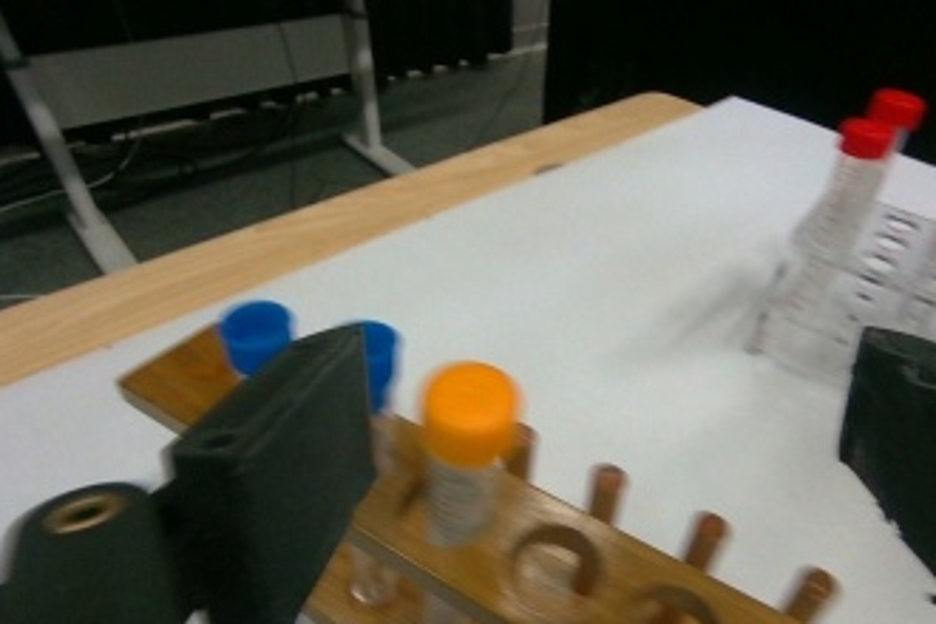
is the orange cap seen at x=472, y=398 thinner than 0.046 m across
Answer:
Yes
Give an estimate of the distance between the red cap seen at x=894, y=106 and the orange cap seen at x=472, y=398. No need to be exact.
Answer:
27 cm
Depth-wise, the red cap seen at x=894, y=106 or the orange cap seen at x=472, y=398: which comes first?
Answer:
The orange cap
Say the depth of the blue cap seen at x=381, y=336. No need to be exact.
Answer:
14 cm
